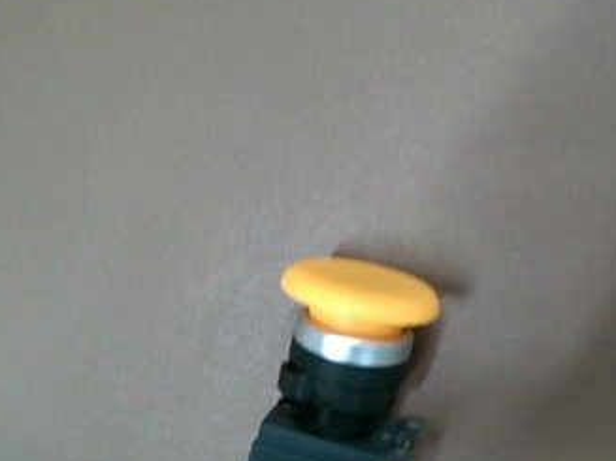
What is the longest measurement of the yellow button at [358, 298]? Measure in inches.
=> 1.5 inches
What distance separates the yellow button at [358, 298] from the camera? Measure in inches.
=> 6.6 inches
